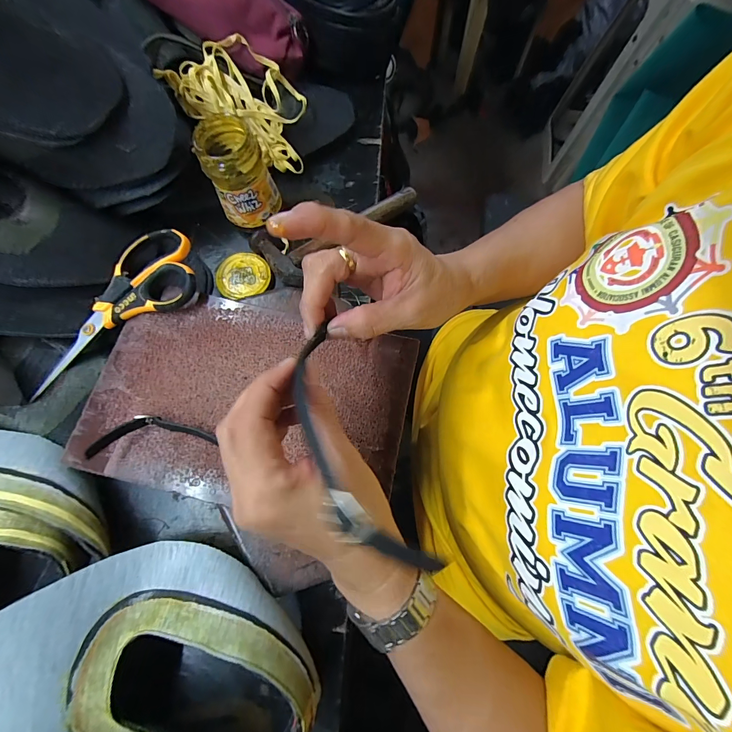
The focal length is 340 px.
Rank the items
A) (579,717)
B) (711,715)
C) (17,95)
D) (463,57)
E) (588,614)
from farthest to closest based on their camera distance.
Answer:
1. (463,57)
2. (17,95)
3. (579,717)
4. (588,614)
5. (711,715)

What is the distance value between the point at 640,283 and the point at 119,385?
39.1cm

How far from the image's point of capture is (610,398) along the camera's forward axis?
0.594 ft

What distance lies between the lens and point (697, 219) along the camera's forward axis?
0.514ft

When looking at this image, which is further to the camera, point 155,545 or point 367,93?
point 367,93

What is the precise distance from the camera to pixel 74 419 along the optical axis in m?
0.309

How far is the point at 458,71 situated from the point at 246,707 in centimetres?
168.7

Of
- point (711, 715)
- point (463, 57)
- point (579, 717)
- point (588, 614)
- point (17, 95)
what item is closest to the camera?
point (711, 715)

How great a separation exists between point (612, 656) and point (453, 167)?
155.3 centimetres

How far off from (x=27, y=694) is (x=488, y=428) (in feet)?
1.154

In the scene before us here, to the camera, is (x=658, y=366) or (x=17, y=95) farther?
(x=17, y=95)

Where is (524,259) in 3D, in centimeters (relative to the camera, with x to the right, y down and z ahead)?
(13.7, -9.2, 29.7)

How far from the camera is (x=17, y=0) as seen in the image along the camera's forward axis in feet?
0.852

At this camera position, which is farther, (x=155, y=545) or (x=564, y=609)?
(x=155, y=545)

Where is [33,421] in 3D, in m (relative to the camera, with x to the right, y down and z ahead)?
(-0.284, 0.048, 0.293)

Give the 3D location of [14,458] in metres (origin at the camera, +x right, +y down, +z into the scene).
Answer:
(-0.284, 0.075, 0.277)

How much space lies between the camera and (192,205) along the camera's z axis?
39.3cm

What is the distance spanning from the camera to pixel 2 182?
29.4 cm

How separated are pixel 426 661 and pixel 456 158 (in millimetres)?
1582

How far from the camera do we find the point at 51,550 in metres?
0.258

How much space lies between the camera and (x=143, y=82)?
31.0 cm

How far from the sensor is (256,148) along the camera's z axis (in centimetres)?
32.3

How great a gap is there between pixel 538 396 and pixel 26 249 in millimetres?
414
